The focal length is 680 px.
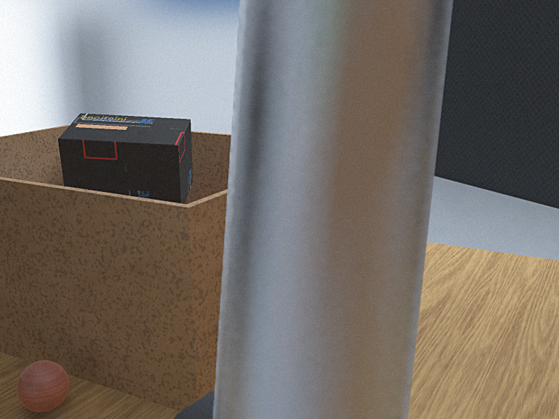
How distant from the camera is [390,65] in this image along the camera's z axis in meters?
0.200

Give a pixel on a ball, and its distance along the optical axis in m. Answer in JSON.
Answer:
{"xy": [42, 386], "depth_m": 0.522}

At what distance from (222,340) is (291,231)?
5.3cm

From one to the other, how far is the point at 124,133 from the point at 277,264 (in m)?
0.516

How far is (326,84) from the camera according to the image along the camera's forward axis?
0.198 meters

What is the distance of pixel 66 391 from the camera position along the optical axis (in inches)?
21.20

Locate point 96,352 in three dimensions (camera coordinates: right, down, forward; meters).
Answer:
(-0.154, 0.121, 0.573)

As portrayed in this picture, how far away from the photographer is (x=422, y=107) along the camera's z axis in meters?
0.208

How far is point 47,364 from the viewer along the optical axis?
53.5 centimetres

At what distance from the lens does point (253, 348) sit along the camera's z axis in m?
0.217

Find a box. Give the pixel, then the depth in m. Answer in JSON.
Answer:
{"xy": [128, 156], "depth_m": 0.680}

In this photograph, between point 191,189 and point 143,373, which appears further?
point 191,189

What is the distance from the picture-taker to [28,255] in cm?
58.8

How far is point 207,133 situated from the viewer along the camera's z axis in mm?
827

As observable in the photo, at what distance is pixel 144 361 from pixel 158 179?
0.210 metres

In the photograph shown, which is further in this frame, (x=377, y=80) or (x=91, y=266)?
(x=91, y=266)

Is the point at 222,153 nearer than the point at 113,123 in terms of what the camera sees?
No

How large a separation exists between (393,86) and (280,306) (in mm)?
75

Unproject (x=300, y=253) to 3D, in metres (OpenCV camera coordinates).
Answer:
(0.006, 0.014, 0.207)
